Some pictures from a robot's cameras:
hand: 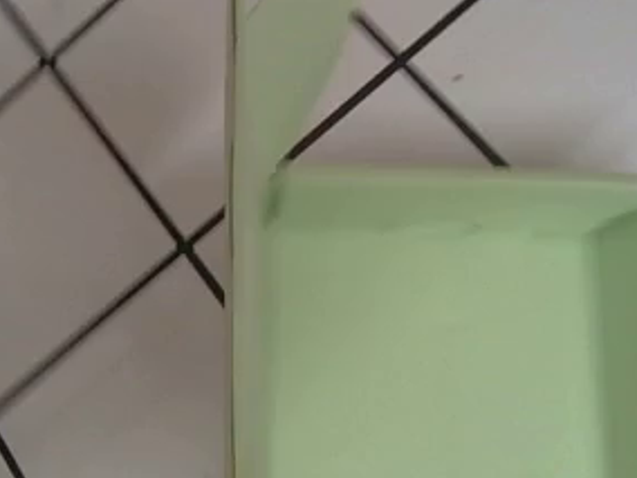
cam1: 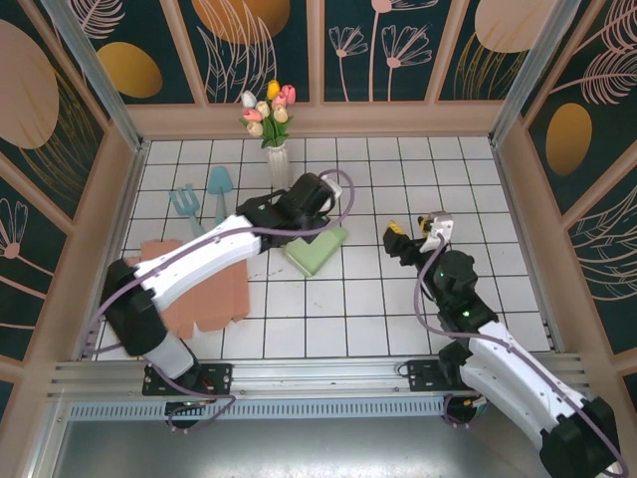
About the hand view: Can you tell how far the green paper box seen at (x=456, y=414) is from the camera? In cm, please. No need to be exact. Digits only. 28
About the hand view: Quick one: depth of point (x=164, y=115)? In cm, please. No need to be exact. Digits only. 33
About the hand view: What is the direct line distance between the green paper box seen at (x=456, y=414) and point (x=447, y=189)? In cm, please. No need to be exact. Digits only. 7
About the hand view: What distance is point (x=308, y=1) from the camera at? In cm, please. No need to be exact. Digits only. 32
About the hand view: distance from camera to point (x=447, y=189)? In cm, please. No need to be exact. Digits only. 27
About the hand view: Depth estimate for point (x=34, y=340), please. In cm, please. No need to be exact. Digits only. 32
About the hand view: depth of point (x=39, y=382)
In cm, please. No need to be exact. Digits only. 32
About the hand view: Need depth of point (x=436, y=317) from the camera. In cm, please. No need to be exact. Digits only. 29
